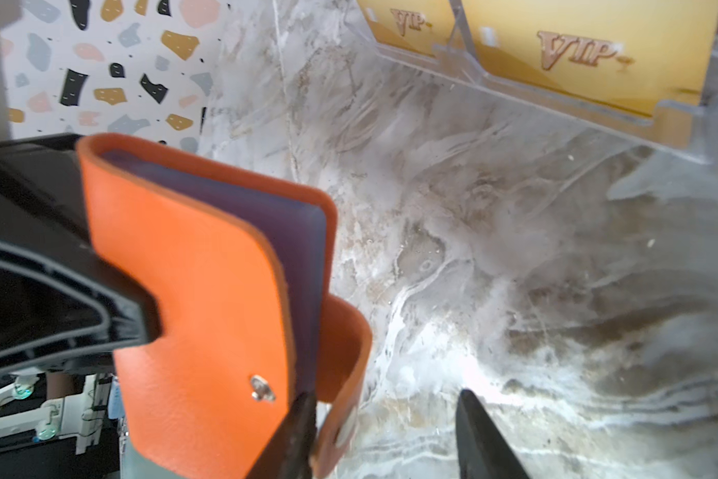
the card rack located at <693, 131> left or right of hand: right
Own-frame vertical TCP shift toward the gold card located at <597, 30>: up
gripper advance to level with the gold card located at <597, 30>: 5.4 centimeters
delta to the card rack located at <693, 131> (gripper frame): right 10.0 centimeters; up 5.9 centimeters; forward 4.8 centimeters
